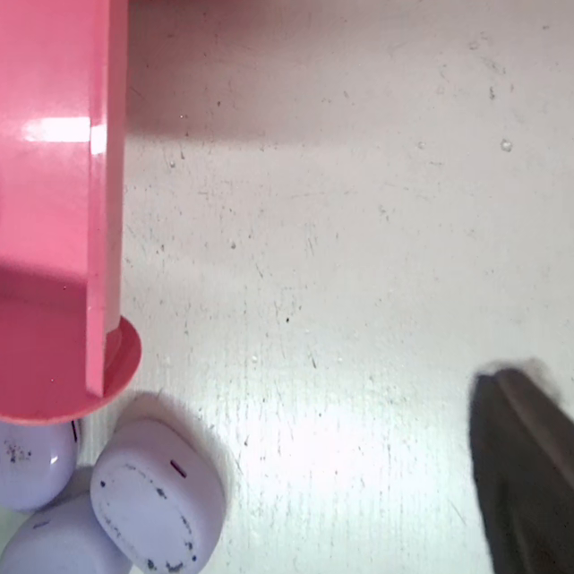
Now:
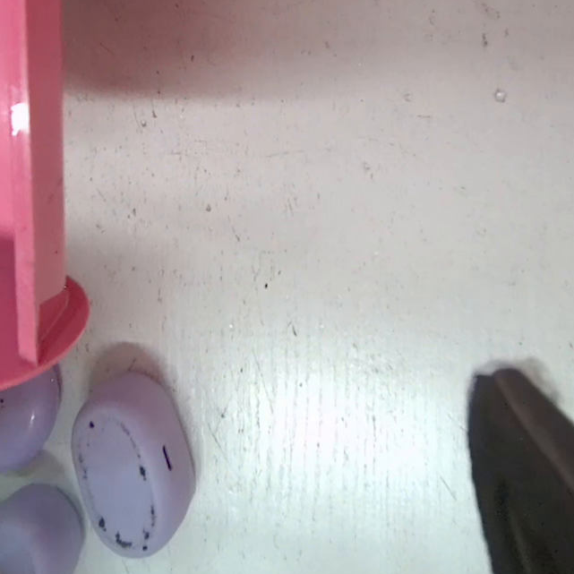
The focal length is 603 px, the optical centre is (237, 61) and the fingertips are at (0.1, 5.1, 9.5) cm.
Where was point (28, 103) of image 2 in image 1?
[98, 160]
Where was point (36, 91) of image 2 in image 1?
[108, 151]
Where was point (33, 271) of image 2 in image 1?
[99, 315]
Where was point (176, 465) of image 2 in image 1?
[200, 492]
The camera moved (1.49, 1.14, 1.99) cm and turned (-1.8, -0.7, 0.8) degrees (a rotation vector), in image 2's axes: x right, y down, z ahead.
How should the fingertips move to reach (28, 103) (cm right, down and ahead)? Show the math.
In image 1: (98, 160)
Lens distortion: small
With the camera's turn undone = (98, 160) rotated by (1.8, 0.7, -0.8) degrees = (108, 142)
Parallax in x = 108 - 28 = 80 px
Pixels from centre = 108 - 237 = -129 px
Depth = (focal length · move right - pixels from centre · move ahead) / parallax = (603 · 1.49 - (-129) · 1.99) / 80 = (898.47 - (-256.71)) / 80 = 1155.18 / 80 = 14.4 cm
Right of the camera = (x - centre x) · depth / focal length = (28 - 237) · 14.4 / 603 = -5.0 cm
Down from the camera = (y - centre y) · depth / focal length = (103 - 61) · 14.4 / 603 = 1.0 cm
Offset = (right, down, depth) - fingertips = (-5.0, 1.0, 14.4) - (0.1, 5.1, 9.5) = (-5.1, -4.1, 4.9) cm
Is that point where the fingertips would close? no
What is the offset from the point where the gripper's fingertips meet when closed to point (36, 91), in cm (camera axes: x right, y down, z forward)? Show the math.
In image 1: (108, 151)
Lens distortion: small
With the camera's turn undone = (108, 151) rotated by (1.8, 0.7, -0.8) degrees = (117, 133)
Parallax in x = 117 - 36 = 81 px
Pixels from centre = 117 - 237 = -120 px
Depth = (focal length · move right - pixels from centre · move ahead) / parallax = (603 · 1.49 - (-120) · 1.99) / 81 = (898.47 - (-238.8)) / 81 = 1137.27 / 81 = 14.0 cm
Right of the camera = (x - centre x) · depth / focal length = (36 - 237) · 14.0 / 603 = -4.7 cm
Down from the camera = (y - centre y) · depth / focal length = (91 - 61) · 14.0 / 603 = 0.7 cm
Offset = (right, down, depth) - fingertips = (-4.7, 0.7, 14.0) - (0.1, 5.1, 9.5) = (-4.8, -4.4, 4.5) cm
Is that point where the fingertips would close? no
